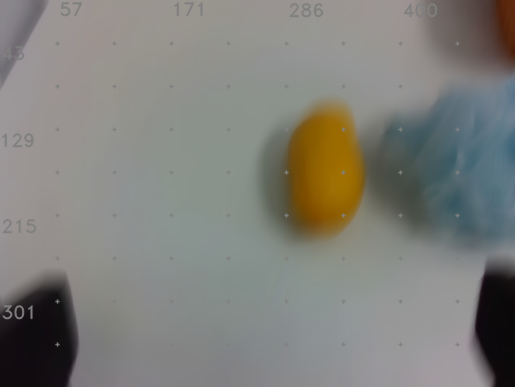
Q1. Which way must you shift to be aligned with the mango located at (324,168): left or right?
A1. right

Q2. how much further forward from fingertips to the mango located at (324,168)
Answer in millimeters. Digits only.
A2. 180

